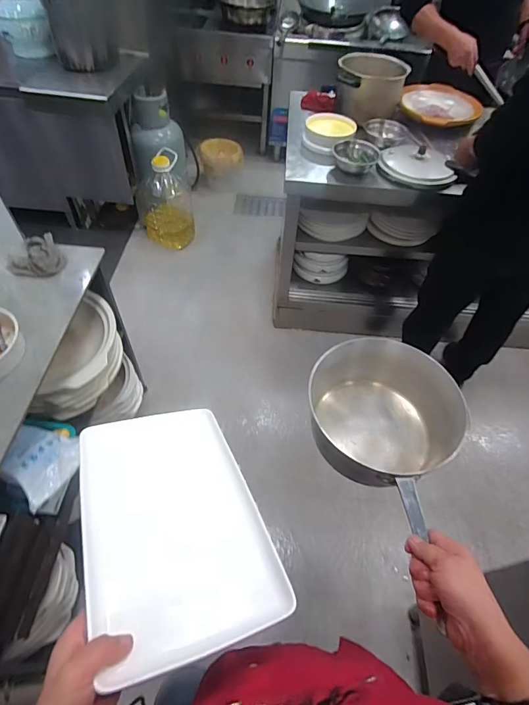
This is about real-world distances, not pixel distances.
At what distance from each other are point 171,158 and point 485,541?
2327 millimetres

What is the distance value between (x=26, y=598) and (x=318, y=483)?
100.1cm

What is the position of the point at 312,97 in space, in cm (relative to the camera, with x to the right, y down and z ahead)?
(21.7, -116.5, 174.7)

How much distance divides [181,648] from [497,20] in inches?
92.86

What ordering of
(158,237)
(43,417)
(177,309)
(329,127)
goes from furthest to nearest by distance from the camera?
(158,237)
(177,309)
(329,127)
(43,417)

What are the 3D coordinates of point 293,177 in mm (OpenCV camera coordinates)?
(106, -636, 1390)

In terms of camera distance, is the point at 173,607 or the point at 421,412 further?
the point at 421,412

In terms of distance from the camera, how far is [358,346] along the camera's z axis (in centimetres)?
61.4

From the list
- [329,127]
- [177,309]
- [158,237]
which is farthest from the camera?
[158,237]

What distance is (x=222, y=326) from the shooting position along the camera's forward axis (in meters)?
2.039

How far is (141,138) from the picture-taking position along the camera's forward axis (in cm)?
225.1

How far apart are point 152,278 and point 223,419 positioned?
1.038 m

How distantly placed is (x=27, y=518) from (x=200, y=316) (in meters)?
1.367

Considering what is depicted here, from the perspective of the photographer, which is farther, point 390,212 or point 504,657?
point 390,212

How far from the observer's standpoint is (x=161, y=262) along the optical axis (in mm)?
2274

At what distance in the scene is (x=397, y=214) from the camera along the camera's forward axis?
62.83 inches

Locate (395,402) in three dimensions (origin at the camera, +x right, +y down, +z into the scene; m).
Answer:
(0.235, 0.091, 0.691)

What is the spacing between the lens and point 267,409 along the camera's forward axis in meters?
1.724

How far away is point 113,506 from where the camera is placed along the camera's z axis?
46.9 cm

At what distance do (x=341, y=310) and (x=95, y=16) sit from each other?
5.820ft

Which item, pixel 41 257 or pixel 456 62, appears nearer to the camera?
pixel 41 257

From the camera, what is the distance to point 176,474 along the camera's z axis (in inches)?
20.83

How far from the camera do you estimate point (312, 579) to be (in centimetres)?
134.9
